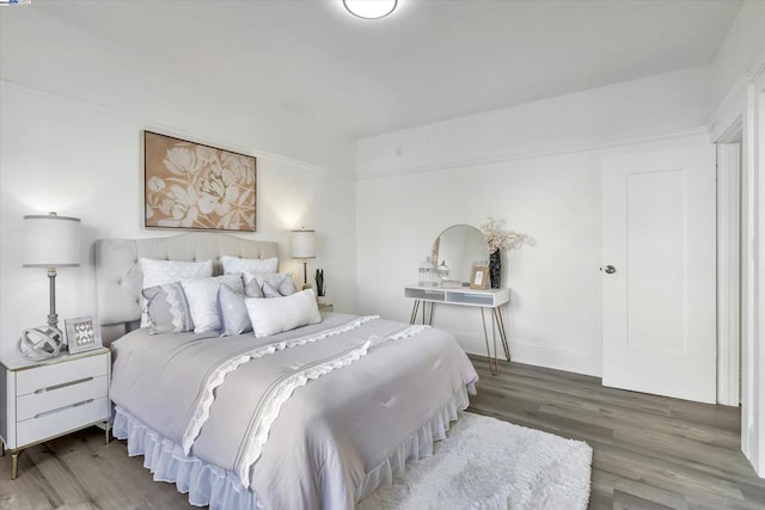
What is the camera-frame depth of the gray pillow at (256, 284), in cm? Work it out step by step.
Edge pixels: (254, 274), (254, 297)
True size parallel to the image plane ≈ 17.3 cm
Apparent size = 297 − 274 = 23 px
Focal length ≈ 360 px
Distance from the camera = focal length × true size ÷ apparent size = 360 × 17.3 ÷ 23 = 270.8 cm
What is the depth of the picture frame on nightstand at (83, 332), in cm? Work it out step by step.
Edge pixels: (80, 317), (85, 352)
True size parallel to the image plane ≈ 22.2 cm
Apparent size = √((85 − 80)² + (352 − 317)²) = 35 px
Distance from the camera = focal length × true size ÷ apparent size = 360 × 22.2 ÷ 35 = 228.3 cm
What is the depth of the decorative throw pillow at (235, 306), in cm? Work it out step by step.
Edge pixels: (224, 284), (231, 335)
True size parallel to the image plane ≈ 34.5 cm
Apparent size = √((231 − 224)² + (335 − 284)²) = 51 px
Distance from the camera = focal length × true size ÷ apparent size = 360 × 34.5 ÷ 51 = 243.5 cm
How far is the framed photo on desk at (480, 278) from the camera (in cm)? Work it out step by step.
Edge pixels: (479, 264), (479, 289)
True size parallel to the image plane ≈ 26.4 cm
Apparent size = 289 − 264 = 25 px
Distance from the camera = focal length × true size ÷ apparent size = 360 × 26.4 ÷ 25 = 380.2 cm
